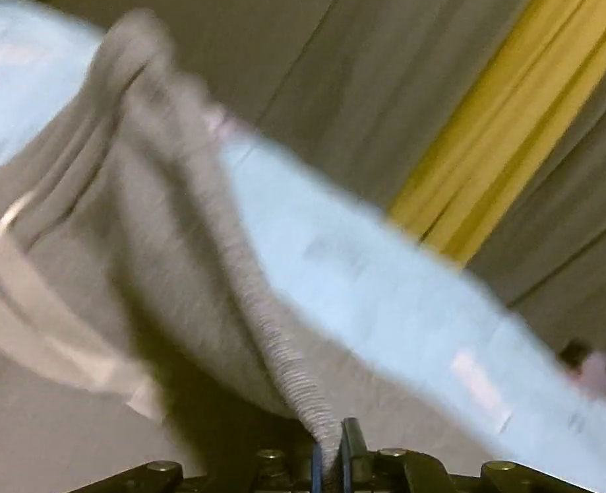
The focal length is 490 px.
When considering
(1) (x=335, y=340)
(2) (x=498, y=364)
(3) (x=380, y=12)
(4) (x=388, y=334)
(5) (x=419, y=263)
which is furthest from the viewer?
(3) (x=380, y=12)

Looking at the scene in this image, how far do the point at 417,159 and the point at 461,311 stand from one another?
28.10 inches

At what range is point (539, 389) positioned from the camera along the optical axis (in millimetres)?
482

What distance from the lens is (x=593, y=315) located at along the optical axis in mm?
1155

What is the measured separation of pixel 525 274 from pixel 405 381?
0.962 meters

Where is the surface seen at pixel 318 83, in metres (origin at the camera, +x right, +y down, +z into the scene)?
(0.037, -0.411, 1.194)

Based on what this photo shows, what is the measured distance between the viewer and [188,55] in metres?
1.282

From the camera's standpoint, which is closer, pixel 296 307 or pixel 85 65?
pixel 296 307

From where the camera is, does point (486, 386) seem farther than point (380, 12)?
No

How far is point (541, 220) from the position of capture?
113.5 centimetres

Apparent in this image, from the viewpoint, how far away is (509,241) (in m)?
1.182

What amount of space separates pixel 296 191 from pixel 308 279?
0.134 metres

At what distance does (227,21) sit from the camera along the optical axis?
1.210 m

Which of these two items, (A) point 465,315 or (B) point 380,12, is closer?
(A) point 465,315

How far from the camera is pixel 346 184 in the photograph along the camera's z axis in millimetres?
1250

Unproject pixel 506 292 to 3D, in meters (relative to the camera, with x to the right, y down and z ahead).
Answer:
(0.539, 0.113, 1.228)

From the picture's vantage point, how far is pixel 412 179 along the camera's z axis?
1.176 metres

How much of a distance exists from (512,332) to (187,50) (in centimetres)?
113.2

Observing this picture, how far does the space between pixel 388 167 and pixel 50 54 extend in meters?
0.888

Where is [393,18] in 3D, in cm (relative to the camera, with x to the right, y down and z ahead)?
(20.7, -54.8, 107.1)

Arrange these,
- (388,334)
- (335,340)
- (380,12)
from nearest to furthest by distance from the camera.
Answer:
(335,340) < (388,334) < (380,12)

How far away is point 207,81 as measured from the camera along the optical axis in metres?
1.292

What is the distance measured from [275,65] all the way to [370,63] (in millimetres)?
248
